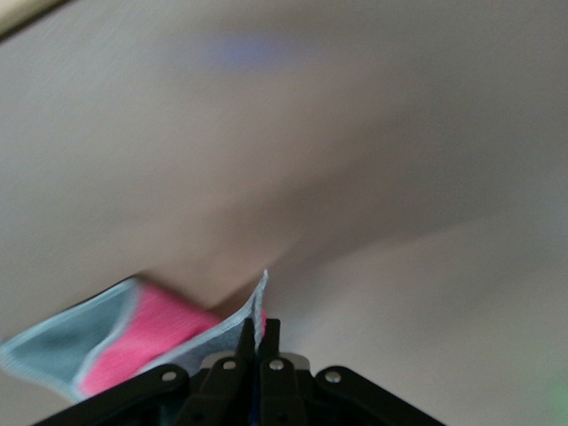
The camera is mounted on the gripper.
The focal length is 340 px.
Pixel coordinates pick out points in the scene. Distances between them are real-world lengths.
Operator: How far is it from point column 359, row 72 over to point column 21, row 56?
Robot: about 14.8 centimeters
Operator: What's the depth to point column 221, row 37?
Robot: about 14.9 centimeters
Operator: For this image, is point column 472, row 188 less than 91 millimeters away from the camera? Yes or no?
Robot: no
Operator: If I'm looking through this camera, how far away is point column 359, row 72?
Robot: about 16.2 centimeters
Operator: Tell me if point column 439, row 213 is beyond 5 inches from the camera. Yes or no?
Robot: yes
